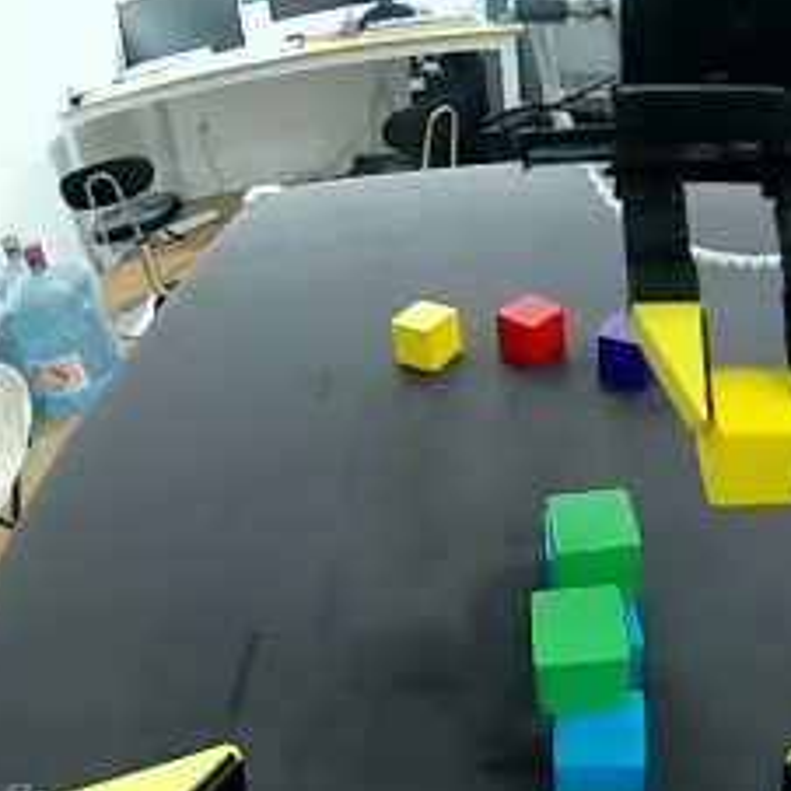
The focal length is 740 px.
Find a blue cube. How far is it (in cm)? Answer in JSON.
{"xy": [596, 740], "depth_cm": 23.3}
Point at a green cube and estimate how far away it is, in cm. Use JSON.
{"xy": [582, 635], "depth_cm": 23.2}
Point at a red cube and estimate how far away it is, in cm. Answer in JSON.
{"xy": [533, 327], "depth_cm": 43.0}
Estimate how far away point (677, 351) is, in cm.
21.3
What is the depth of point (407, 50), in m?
2.088
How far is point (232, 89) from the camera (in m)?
2.784
